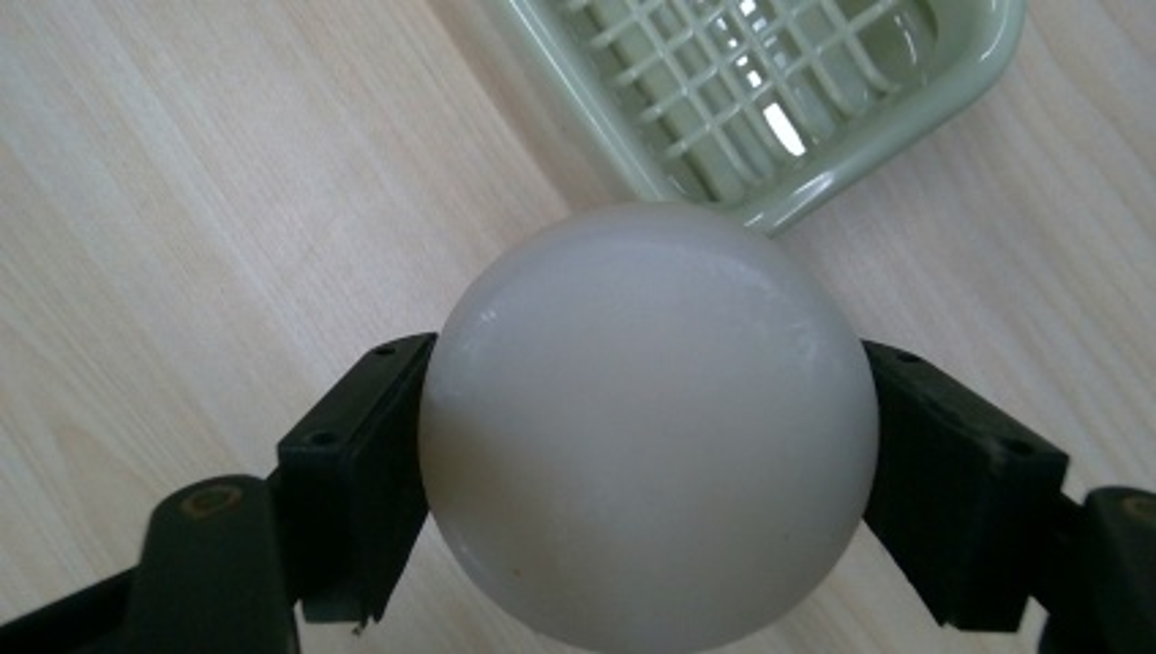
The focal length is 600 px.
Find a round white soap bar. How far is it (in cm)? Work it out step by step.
Pixel: (647, 404)
Endpoints: (423, 427), (876, 427)
Size in the image = 876 - 423 = 453 px
Real size ≈ 5.9 cm
Distance from the camera = focal length * real size / size in the image = 600 * 5.9 / 453 = 7.8 cm
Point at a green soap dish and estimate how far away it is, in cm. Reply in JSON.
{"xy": [748, 102], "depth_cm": 14.3}
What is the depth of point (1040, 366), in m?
0.15
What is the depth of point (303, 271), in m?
0.16
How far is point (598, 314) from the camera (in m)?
0.07
